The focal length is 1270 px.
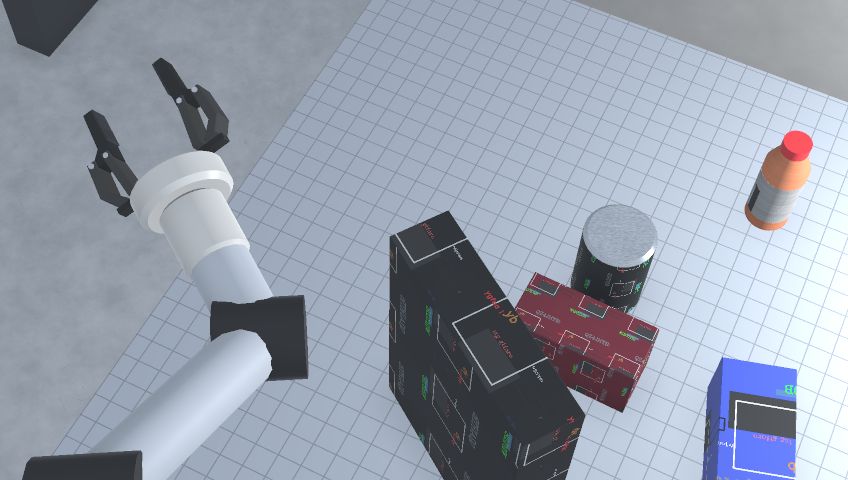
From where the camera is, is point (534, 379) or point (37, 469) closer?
point (37, 469)

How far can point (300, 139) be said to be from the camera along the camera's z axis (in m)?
1.442

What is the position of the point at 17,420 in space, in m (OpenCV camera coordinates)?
(-0.711, 0.316, 2.221)

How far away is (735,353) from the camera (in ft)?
4.291

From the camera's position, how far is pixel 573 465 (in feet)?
4.058

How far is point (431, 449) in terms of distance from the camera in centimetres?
121.9

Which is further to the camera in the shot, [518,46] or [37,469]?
[518,46]

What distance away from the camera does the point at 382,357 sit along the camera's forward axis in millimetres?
1295

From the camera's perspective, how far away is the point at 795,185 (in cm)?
132.0

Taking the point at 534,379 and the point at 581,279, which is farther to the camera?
the point at 581,279

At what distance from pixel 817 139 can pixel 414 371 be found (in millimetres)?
602

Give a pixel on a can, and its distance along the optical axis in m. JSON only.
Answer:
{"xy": [615, 256], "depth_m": 1.238}

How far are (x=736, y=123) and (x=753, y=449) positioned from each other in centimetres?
44.4

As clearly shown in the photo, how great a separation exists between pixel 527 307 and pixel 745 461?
9.84 inches

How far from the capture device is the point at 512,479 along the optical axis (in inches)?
39.61

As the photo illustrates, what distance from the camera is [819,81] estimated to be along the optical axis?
1.579 m

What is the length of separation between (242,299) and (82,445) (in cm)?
40.0

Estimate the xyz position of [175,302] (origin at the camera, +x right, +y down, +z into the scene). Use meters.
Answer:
(-0.259, 0.065, 1.323)
